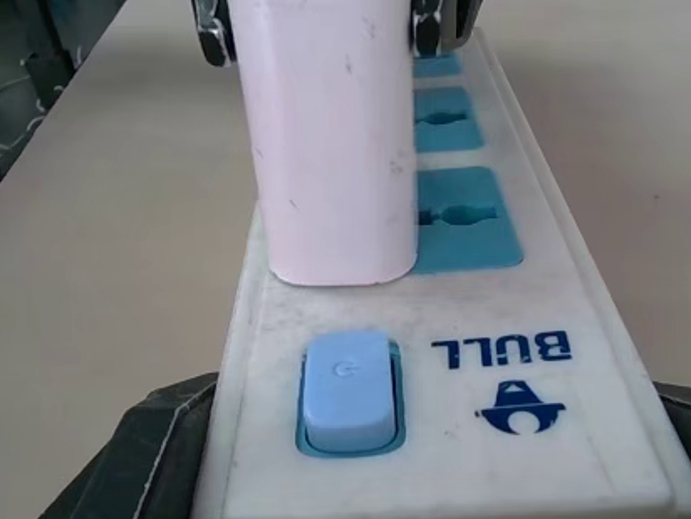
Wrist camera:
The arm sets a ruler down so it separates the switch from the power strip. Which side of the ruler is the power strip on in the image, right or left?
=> right
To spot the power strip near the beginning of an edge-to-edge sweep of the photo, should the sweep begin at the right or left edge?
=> right
